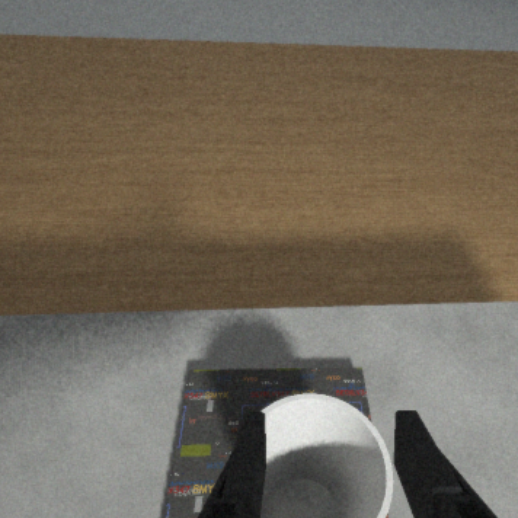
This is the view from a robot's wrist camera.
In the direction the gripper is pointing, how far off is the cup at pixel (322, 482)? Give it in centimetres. 11.2 cm
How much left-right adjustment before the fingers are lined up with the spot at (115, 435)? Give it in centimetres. 14.3 cm left
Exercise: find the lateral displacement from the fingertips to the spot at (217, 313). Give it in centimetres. 8.5 cm left
